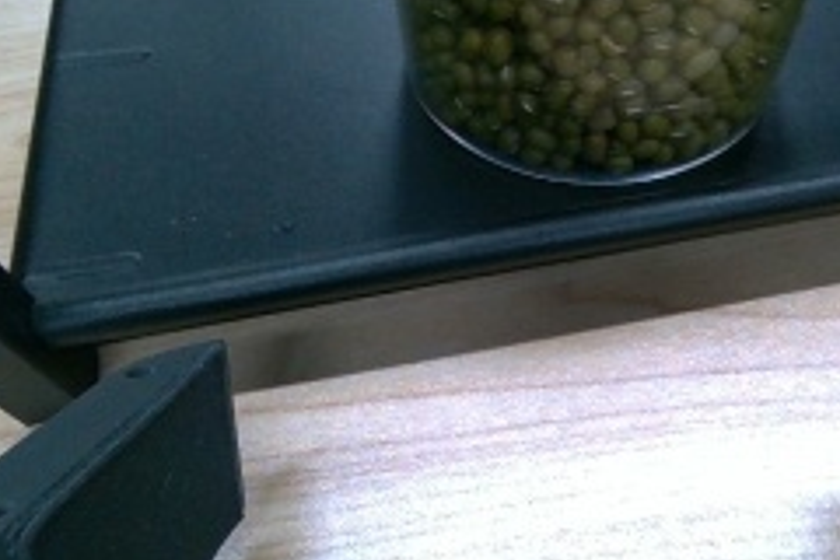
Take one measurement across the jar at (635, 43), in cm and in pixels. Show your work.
Physical span ≈ 5.7 cm
Edge pixels: (407, 43), (789, 43)
Span in pixels = 789 - 407 = 382 px
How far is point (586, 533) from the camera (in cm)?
10.3
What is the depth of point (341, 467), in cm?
10.7
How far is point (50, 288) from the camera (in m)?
0.10
